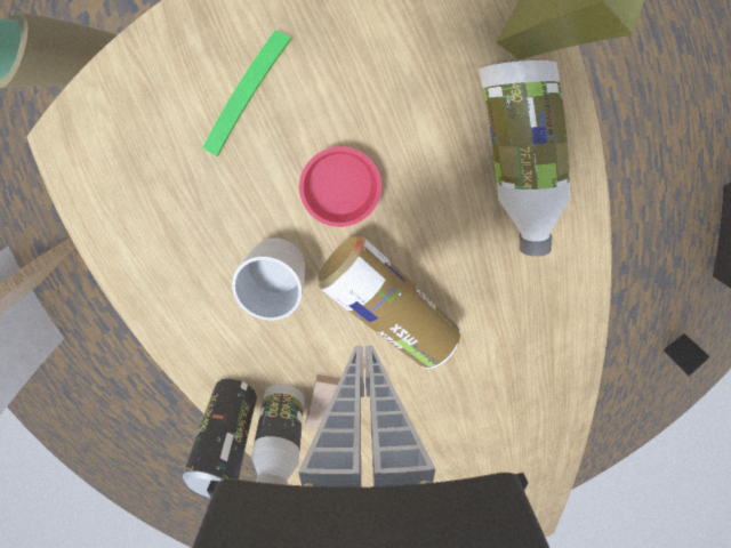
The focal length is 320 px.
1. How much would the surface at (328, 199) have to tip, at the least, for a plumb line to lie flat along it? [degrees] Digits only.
90
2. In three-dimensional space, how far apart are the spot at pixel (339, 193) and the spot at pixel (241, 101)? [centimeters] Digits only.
11
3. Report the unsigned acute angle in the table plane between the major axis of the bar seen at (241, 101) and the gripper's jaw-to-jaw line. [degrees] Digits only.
54
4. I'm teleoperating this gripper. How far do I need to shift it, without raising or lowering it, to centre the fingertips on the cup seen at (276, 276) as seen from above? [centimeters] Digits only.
7
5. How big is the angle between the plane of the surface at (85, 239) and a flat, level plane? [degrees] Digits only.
0
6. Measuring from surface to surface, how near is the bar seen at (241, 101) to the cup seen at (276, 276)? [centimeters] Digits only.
8
